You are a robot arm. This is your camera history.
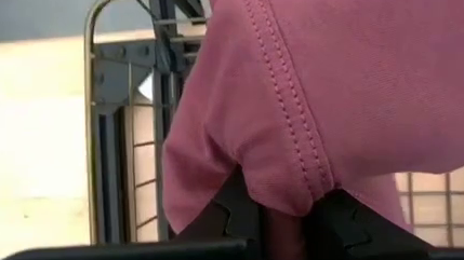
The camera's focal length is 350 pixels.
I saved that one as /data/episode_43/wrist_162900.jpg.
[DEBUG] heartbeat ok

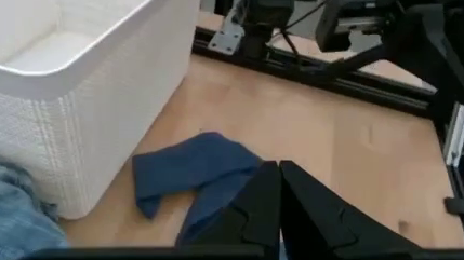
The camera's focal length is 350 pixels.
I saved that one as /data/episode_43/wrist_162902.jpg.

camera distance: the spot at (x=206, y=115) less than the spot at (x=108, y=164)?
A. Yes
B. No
B
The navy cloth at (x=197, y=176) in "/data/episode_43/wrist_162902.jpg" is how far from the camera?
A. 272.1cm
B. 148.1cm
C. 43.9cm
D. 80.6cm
C
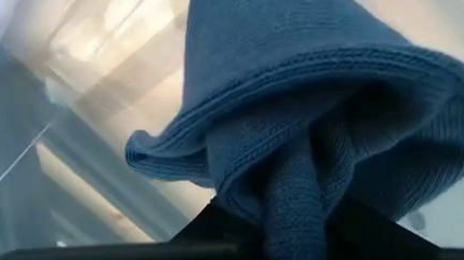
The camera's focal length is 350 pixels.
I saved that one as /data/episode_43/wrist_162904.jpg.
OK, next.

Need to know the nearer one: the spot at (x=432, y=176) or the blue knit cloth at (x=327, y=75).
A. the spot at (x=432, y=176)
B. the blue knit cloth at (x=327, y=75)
B
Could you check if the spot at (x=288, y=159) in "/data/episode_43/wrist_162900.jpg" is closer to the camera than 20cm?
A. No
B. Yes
B
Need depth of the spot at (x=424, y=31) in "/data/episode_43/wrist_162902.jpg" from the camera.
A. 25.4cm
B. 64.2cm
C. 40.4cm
A
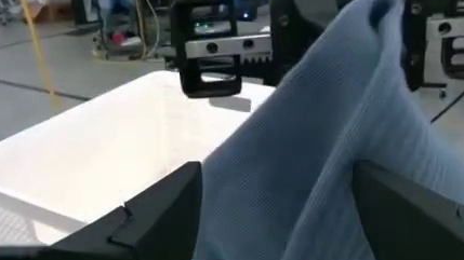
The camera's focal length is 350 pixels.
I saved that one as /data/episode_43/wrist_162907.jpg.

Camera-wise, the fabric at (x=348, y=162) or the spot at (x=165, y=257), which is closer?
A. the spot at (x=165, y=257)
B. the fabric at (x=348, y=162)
A
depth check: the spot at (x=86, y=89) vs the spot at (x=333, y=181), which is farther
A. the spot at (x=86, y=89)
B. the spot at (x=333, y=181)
A
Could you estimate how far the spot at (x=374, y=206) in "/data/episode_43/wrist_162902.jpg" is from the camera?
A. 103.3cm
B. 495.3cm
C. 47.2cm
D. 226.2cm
C
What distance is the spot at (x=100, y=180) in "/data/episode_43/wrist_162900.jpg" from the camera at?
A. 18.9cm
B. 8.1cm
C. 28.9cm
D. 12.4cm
C
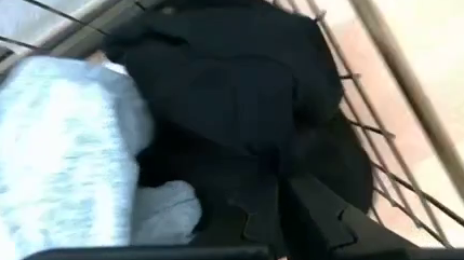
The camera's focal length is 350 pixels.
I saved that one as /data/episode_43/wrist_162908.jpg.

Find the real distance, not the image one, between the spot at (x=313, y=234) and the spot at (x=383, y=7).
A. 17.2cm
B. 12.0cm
A
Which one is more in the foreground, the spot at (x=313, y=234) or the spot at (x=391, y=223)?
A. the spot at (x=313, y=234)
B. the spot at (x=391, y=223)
A
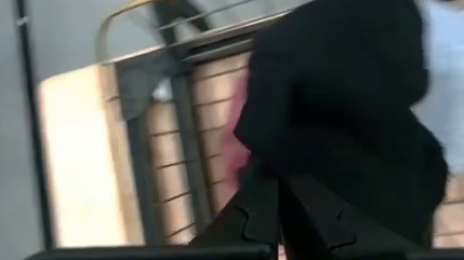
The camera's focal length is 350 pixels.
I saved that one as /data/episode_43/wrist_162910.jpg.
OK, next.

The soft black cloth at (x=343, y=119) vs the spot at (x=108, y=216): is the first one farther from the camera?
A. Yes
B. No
B
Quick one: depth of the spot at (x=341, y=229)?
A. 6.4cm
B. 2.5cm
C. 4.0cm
A
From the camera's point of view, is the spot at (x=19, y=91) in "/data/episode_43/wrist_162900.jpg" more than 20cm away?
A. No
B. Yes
B
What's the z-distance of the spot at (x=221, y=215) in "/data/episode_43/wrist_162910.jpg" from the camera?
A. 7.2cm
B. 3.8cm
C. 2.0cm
A
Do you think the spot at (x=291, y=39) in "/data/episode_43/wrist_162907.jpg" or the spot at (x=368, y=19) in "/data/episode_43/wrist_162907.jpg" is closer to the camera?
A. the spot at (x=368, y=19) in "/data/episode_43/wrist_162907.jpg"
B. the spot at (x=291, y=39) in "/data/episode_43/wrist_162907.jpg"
A
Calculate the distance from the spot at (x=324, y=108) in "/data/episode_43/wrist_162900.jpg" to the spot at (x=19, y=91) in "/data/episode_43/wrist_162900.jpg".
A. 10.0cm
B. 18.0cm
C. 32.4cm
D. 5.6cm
C
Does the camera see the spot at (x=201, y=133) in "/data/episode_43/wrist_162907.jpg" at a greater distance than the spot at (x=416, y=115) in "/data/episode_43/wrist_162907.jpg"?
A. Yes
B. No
A
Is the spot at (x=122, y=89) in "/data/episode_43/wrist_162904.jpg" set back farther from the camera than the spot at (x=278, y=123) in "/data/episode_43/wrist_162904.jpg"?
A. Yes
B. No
A
